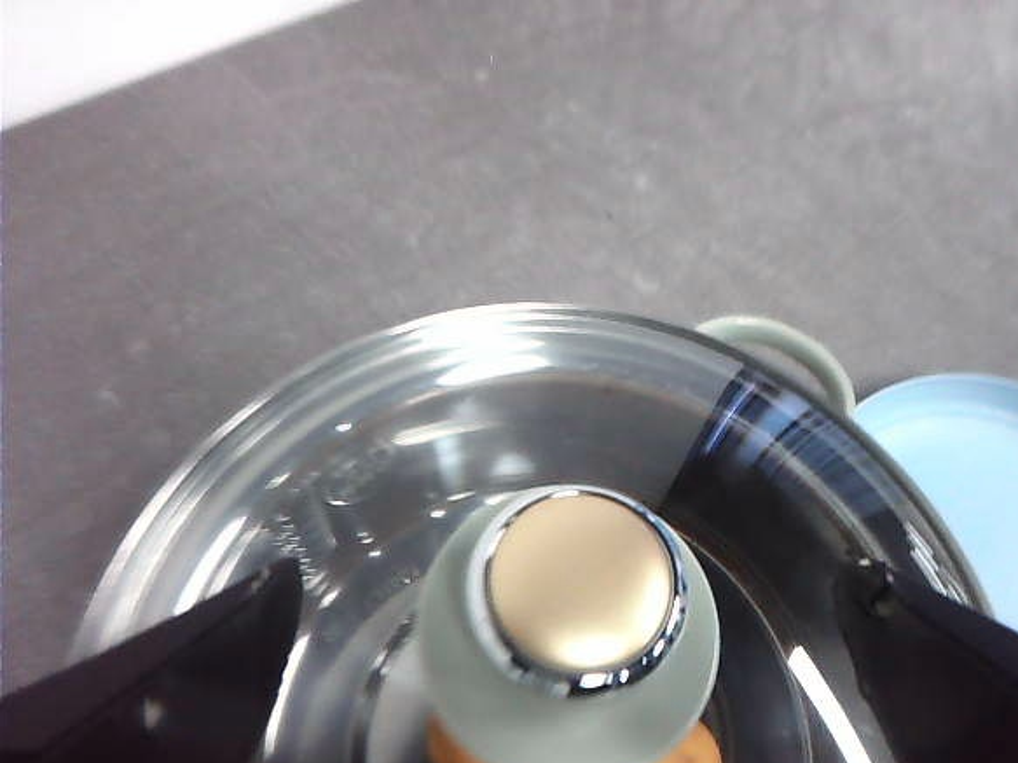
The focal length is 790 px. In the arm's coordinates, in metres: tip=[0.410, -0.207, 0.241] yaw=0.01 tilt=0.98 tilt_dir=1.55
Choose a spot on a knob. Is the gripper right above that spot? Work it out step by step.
Knob: pixel (575, 631)
Going straight down, the gripper lands at: (564, 650)
Error right in the picture ≈ 0.002 m
Error up in the picture ≈ 0.004 m
Picture right, in the arm's axes = (cos(yaw), sin(yaw)) = (cos(0.01), sin(0.01)) = (1.000, 0.010)
Picture up, in the arm's axes = (-sin(yaw), cos(yaw)) = (-0.010, 1.000)
Move = error right × picture right + error up × picture up = 0.002 × (1.000, 0.010) + 0.004 × (-0.010, 1.000) = (0.002, 0.004) m
New position = tip + move = (0.410, -0.207) + (0.002, 0.004) = (0.412, -0.203) m
Length of the move = √(0.002² + 0.004²) = 0.004 m
Lined up (within 0.02 m)? 0.004 < 0.02, so yes
